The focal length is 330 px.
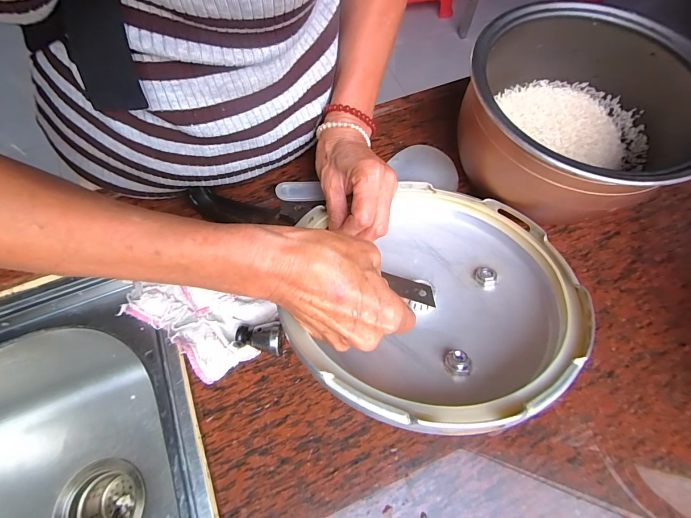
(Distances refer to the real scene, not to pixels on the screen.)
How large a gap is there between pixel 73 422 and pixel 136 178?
1.251 ft

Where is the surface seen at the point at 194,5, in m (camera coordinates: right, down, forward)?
(-0.086, -0.144, 0.186)

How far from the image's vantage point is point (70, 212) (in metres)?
0.157

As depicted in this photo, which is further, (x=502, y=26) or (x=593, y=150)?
(x=593, y=150)

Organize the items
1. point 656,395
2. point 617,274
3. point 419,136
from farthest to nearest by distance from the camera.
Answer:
1. point 419,136
2. point 617,274
3. point 656,395

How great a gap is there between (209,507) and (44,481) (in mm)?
357

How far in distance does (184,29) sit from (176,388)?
0.888 feet

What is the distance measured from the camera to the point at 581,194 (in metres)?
0.254

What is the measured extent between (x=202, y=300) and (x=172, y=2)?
0.678 ft

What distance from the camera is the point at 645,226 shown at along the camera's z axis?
33.0 centimetres

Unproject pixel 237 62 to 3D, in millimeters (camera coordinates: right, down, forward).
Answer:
(-74, -134, 224)

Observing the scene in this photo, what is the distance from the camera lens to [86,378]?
1.528 ft

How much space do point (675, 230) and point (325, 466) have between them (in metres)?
0.396

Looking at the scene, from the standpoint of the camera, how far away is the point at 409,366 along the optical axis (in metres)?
0.232

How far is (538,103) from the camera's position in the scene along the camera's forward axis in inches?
14.13

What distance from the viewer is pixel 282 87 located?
0.271m

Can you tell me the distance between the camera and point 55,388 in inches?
18.05

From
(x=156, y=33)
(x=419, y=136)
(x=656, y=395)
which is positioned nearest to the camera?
(x=156, y=33)

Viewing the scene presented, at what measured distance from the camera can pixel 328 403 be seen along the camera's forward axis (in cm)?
26.7

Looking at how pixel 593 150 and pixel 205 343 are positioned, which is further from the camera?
pixel 593 150

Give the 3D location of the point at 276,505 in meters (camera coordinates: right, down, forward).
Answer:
(-0.051, 0.181, 0.241)

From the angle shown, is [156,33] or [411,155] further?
[411,155]

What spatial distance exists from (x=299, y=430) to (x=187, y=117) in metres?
0.255
